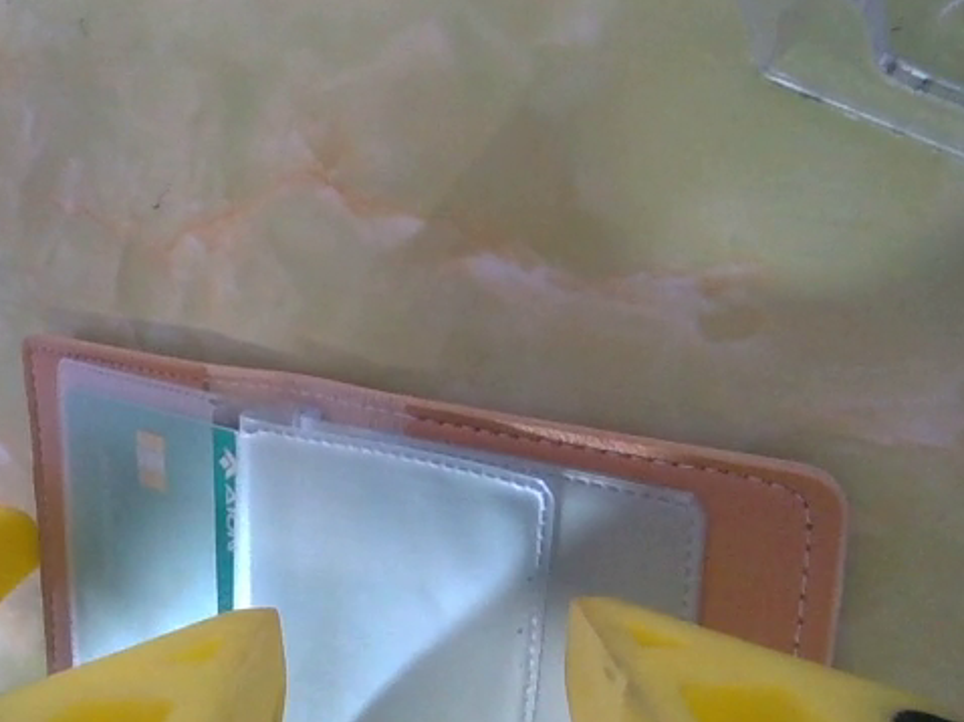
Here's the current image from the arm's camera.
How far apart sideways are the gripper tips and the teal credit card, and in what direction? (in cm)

left 5.2

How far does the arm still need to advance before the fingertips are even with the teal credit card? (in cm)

5.7

